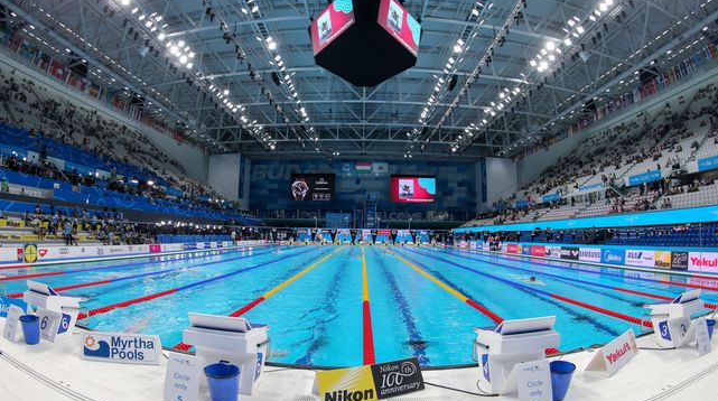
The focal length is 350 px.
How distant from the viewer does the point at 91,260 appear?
12.9 metres

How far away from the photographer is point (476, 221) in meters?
38.6

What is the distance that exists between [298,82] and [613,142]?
24372mm

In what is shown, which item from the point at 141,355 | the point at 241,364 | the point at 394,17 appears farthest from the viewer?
the point at 394,17

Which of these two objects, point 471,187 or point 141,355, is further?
point 471,187

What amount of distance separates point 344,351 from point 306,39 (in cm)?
1911

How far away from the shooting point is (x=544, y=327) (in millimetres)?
2654

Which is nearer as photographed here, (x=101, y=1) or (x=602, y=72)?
(x=101, y=1)

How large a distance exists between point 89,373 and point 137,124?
104 ft

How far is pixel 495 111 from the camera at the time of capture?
24651 millimetres

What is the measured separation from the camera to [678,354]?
131 inches

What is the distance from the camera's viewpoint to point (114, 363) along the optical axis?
2979 millimetres

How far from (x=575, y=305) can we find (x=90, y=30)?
2383cm

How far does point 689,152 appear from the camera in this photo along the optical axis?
1927 cm

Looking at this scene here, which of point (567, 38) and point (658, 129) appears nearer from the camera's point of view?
point (567, 38)

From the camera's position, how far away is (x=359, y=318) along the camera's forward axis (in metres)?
5.21

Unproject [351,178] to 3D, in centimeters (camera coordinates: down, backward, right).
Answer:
(-258, -4132, -95)

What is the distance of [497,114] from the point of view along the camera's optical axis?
2662cm

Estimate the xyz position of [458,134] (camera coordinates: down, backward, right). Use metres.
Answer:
(-6.51, -34.73, 9.89)

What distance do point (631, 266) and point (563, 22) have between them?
38.1 ft

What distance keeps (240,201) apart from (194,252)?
22356mm

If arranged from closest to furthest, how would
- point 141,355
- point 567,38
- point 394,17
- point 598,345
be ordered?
point 141,355 → point 598,345 → point 394,17 → point 567,38

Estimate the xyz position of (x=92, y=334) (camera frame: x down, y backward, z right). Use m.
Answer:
(1.17, -3.05, -2.34)
